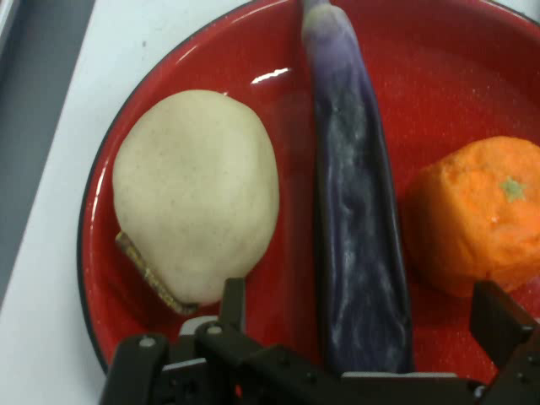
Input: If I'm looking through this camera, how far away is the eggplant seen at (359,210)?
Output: 20 centimeters.
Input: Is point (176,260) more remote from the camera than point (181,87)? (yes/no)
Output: No.
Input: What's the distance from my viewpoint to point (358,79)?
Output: 22 centimeters.
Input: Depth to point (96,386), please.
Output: 23 centimeters.
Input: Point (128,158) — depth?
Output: 20 centimeters.
